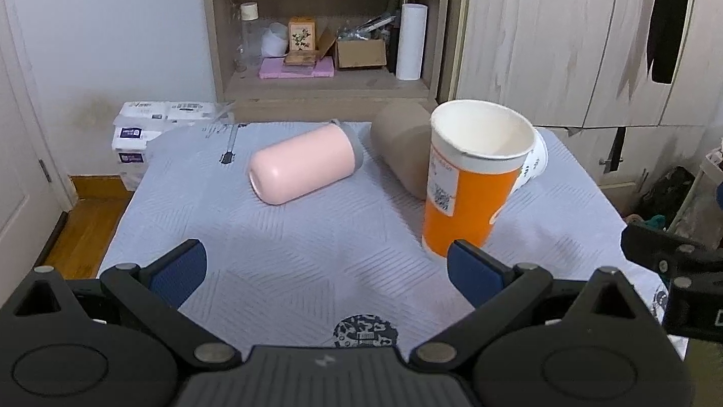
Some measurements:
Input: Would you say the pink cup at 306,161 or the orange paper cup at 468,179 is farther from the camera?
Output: pink cup
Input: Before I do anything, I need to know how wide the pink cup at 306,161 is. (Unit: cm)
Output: 6.2
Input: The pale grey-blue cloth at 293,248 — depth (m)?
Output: 0.347
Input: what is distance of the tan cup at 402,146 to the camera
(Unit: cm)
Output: 38.7
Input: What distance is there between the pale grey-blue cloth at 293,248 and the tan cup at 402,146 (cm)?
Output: 15.2
